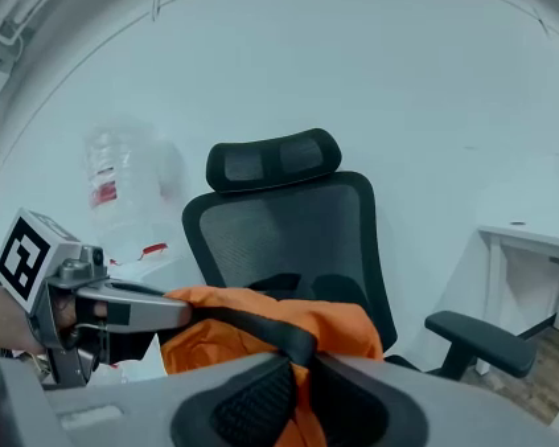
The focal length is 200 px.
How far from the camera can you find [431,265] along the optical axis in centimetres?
63.5

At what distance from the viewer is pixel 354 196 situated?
56.7 cm

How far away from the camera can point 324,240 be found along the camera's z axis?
53.9cm

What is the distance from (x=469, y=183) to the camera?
59.6cm

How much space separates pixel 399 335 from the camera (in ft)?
2.172

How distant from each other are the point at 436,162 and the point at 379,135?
242 millimetres

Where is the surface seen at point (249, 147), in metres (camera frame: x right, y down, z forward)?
(-0.093, -0.229, 0.598)

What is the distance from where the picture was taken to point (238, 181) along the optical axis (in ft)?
1.799

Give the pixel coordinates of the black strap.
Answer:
[271,329]

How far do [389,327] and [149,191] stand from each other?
0.868 m

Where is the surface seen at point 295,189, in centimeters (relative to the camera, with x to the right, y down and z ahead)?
(4.4, -9.7, 57.2)

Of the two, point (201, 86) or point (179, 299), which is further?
point (201, 86)

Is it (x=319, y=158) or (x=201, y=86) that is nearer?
(x=319, y=158)

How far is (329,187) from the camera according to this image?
0.574 m

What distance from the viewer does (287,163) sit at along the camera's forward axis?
58.4 centimetres

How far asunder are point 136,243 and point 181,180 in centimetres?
29.5

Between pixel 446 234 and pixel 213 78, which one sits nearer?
pixel 446 234

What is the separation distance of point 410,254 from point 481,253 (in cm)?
36.2
